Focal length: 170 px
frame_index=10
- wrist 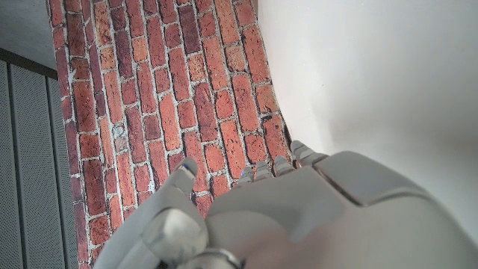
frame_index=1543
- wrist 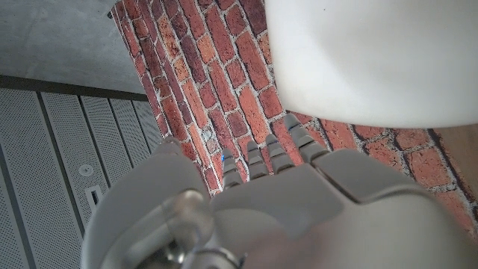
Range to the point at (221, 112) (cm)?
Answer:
62.2 cm
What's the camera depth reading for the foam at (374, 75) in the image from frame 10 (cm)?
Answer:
13.2 cm
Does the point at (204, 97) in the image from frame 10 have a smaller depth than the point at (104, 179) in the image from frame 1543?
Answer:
yes
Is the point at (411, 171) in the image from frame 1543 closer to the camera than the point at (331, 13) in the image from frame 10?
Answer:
no
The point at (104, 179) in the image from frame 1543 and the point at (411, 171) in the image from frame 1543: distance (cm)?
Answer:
151.8 cm
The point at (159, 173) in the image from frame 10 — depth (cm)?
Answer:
58.0 cm
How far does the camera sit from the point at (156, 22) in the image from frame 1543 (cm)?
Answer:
72.2 cm
